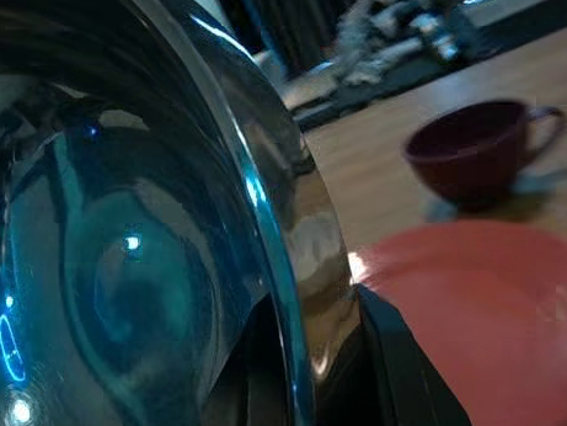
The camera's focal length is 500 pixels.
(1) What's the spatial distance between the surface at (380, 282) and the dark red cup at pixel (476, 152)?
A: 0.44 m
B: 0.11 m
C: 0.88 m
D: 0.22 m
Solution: B
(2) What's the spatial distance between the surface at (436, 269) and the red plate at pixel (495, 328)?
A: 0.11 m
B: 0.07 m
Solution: B
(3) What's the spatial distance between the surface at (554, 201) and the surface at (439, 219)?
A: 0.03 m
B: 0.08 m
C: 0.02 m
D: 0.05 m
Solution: B
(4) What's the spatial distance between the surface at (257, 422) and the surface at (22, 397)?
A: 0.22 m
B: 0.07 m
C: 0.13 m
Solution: C
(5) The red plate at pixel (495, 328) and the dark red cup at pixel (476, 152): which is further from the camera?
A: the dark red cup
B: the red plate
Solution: A
